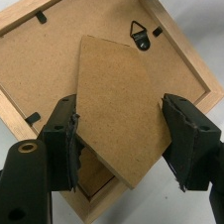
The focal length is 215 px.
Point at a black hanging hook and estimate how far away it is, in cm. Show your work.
Position in the image: (138, 33)
Endpoints: (136, 21), (142, 50)
Apparent size = √((142 − 136)² + (50 − 21)²) = 30 px
Actual size ≈ 1.8 cm
Distance from the camera = focal length × actual size ÷ apparent size = 215 × 1.8 ÷ 30 = 12.9 cm
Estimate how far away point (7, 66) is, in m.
0.104
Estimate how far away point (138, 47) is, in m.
0.124
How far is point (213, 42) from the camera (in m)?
0.197
